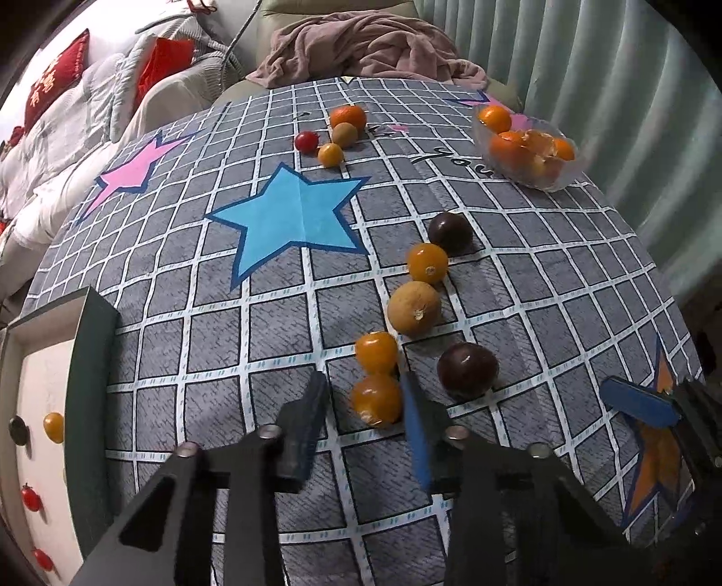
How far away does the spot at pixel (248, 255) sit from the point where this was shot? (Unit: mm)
Roughly 166 mm
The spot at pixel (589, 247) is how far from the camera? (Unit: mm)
Roughly 179 mm
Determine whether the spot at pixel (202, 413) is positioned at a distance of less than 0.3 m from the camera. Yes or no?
Yes
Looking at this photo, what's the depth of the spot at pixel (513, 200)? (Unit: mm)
Roughly 202 mm
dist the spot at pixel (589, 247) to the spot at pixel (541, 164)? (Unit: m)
Roughly 0.084 m
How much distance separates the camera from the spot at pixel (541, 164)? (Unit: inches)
Roughly 7.2 in
